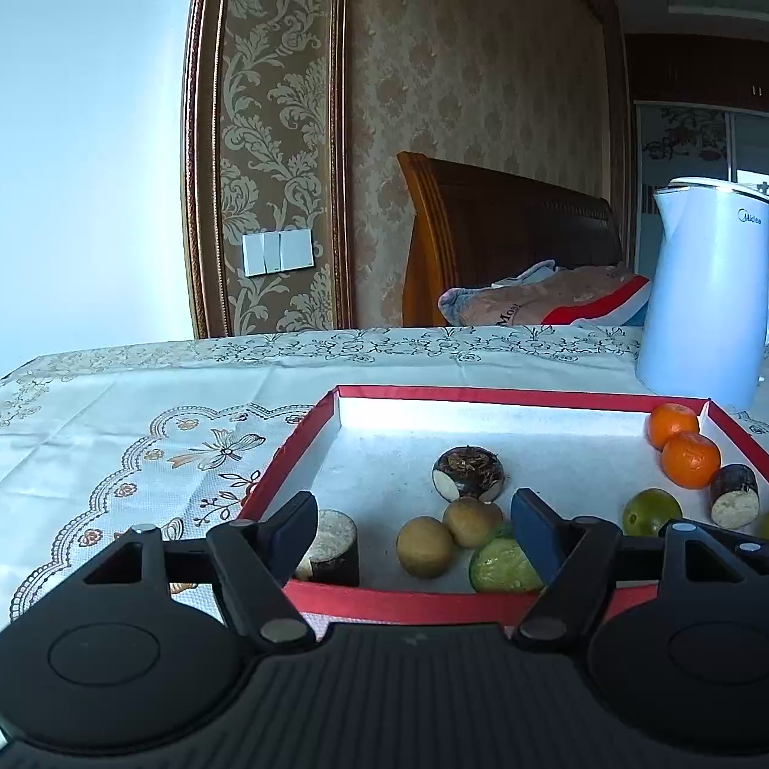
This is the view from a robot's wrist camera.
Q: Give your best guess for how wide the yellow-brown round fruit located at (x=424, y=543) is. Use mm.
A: 28
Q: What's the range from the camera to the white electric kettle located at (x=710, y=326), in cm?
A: 36.4
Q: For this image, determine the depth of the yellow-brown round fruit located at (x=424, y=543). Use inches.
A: 7.9
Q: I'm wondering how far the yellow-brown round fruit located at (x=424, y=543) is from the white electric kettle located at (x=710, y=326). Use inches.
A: 14.1
